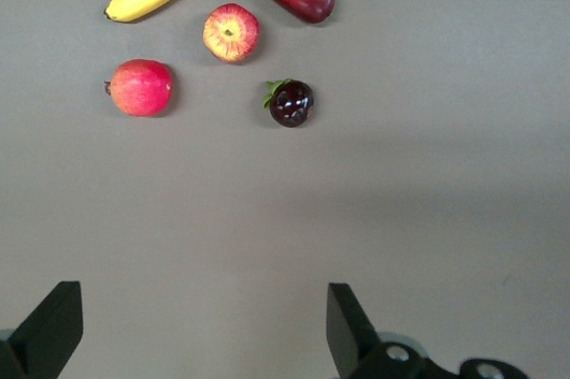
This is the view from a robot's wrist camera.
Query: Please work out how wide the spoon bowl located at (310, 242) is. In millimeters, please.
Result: Not found.
Query: Is the apple located at (232, 31) small enough across to fit a 30 mm opening? True or false?
Result: False.
